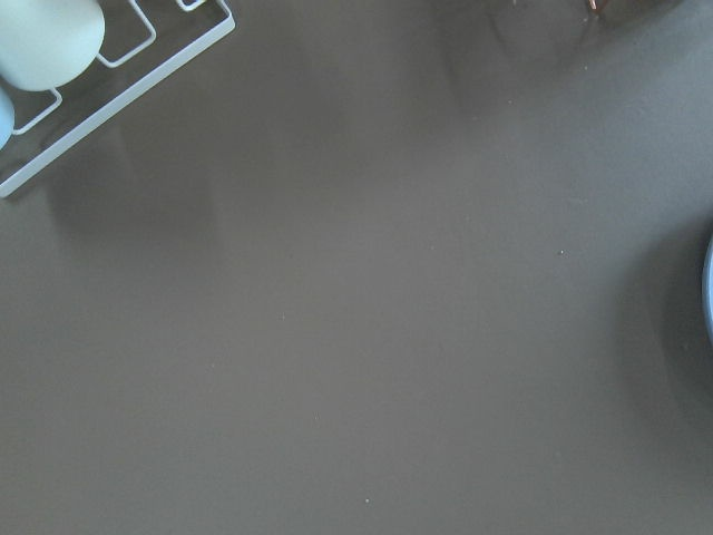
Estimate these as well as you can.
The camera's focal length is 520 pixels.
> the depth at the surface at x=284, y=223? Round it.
~40 cm
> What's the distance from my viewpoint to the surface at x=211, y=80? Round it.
~41 cm
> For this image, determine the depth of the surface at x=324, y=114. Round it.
~41 cm
